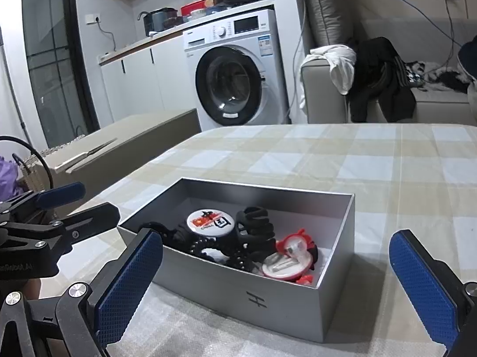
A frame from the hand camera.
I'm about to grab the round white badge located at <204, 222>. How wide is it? ~43 mm
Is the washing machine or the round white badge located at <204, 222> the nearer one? The round white badge
